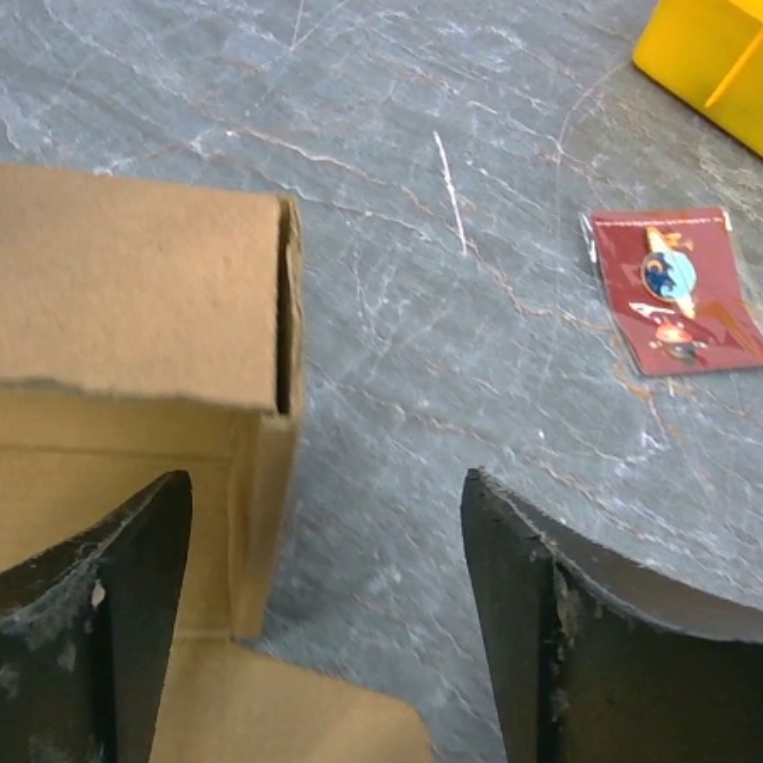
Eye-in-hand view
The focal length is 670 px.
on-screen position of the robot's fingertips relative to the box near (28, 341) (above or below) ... below
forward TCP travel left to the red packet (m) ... 0.122
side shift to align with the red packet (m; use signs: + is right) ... 0.132
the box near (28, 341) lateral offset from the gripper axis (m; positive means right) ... -0.040
